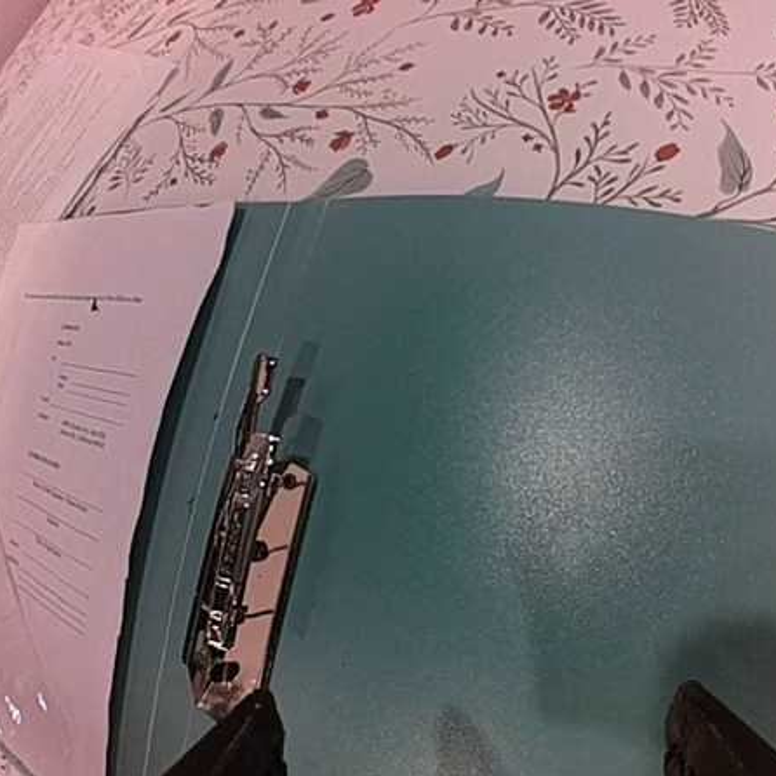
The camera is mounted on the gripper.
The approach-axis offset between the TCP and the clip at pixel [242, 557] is 3.3 inches.
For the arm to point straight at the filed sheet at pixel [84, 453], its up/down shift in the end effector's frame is 1.1 inches down.
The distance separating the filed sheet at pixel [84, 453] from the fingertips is 9.1 inches.
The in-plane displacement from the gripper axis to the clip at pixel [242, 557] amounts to 2.9 inches to the left and 1.2 inches down.
